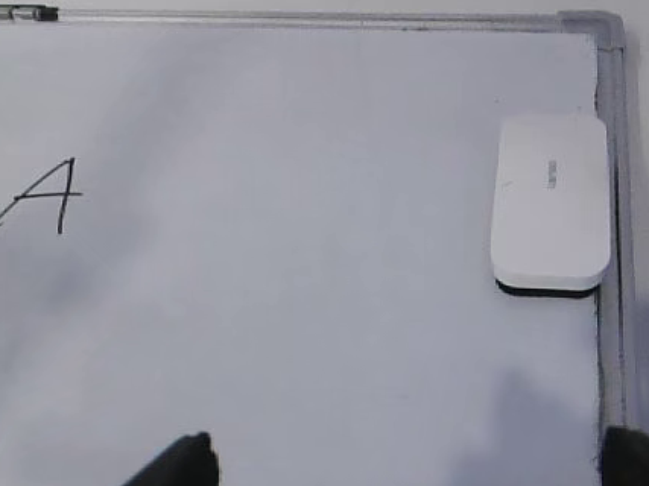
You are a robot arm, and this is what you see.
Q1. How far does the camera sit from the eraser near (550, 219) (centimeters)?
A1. 40.5

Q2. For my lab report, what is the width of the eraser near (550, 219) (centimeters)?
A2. 6.3

